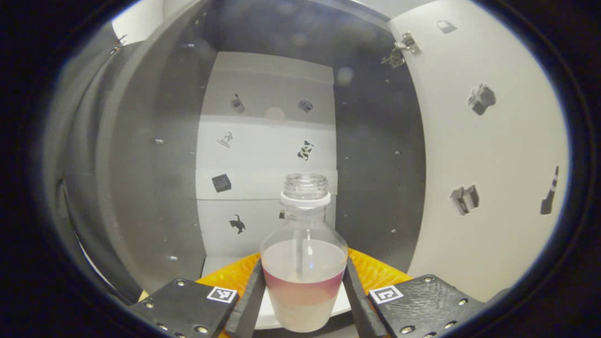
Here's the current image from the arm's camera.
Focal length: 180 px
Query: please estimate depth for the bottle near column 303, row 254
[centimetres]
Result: Looks like 9.5 centimetres.
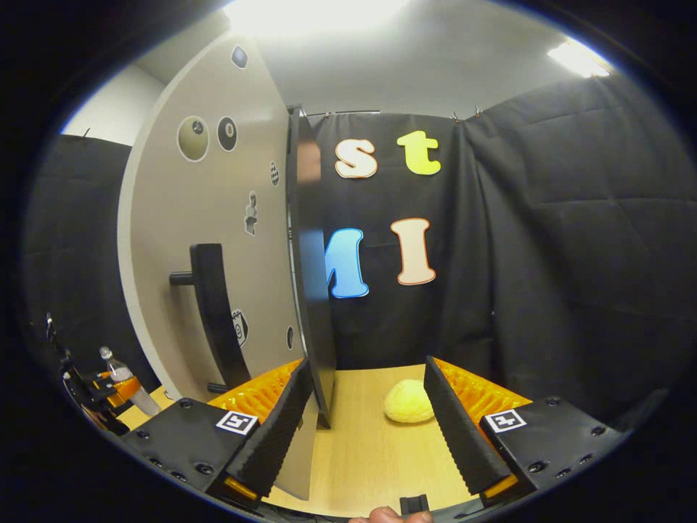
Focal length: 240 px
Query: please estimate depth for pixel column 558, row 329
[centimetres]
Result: Looks like 50.3 centimetres.
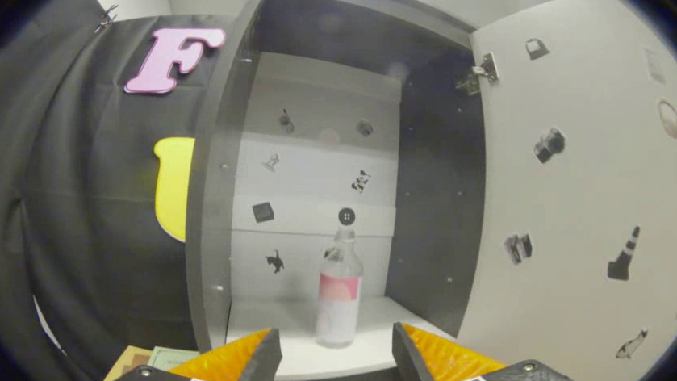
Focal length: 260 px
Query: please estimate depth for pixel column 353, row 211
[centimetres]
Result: Looks like 56.1 centimetres.
